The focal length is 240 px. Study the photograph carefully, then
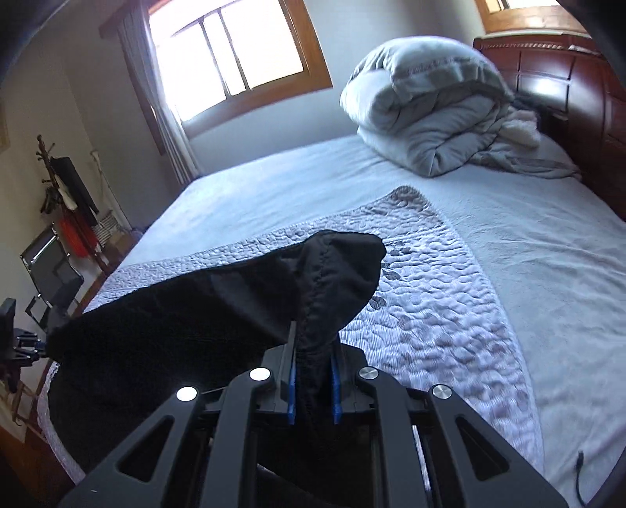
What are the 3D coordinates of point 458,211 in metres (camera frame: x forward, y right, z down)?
(0.451, 0.321, -0.120)

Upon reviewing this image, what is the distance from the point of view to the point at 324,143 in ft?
4.212

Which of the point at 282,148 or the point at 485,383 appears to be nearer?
the point at 485,383

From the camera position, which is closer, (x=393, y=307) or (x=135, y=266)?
(x=393, y=307)

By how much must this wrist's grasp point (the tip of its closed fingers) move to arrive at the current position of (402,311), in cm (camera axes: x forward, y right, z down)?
(19.7, 12.8, 2.8)

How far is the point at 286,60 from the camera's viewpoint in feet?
4.758

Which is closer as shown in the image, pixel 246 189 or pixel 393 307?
pixel 393 307

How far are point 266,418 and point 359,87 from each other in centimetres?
110.1

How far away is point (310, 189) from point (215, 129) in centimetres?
156.8

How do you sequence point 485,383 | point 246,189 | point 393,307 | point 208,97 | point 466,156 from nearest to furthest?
point 485,383 < point 393,307 < point 466,156 < point 246,189 < point 208,97

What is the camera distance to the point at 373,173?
2.503 ft

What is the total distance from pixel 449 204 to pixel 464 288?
0.264 m

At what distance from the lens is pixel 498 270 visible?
0.305 meters

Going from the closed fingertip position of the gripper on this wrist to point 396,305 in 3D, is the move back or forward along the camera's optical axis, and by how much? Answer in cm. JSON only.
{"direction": "forward", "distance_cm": 20.8}

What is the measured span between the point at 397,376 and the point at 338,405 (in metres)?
0.227

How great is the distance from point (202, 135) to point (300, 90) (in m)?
0.949

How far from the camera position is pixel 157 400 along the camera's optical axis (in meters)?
0.245

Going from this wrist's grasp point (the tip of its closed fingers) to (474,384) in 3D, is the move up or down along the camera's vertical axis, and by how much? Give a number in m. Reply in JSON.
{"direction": "down", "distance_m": 0.098}

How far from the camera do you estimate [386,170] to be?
755mm

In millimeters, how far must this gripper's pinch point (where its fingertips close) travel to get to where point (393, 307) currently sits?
240

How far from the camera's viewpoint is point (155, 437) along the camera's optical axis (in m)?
0.043

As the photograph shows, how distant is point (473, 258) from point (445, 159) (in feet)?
1.429

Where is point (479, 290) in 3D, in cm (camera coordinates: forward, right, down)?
(29.3, 24.7, 3.5)

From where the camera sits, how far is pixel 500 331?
23.3 centimetres

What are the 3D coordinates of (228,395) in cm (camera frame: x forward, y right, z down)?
(6.4, -2.6, 4.0)

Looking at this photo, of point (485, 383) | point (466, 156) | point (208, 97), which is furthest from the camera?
point (208, 97)

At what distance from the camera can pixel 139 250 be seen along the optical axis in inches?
36.42
